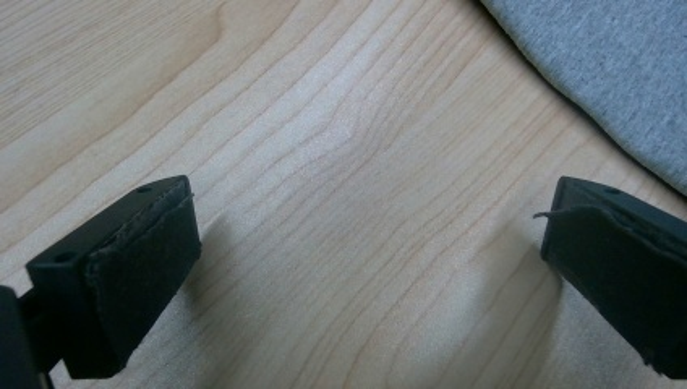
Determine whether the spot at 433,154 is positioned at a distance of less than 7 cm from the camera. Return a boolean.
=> False
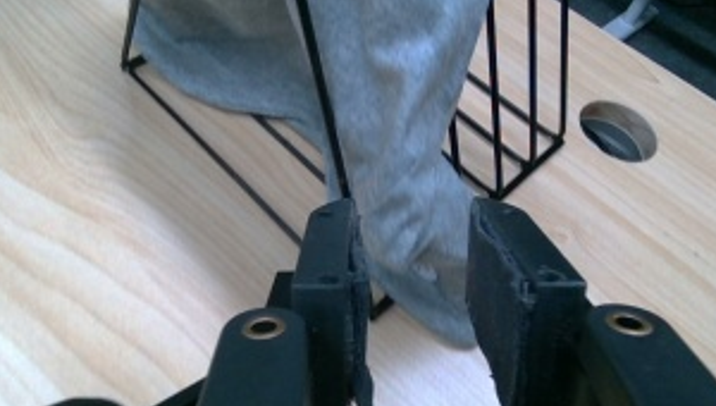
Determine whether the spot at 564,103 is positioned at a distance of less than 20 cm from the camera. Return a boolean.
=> False
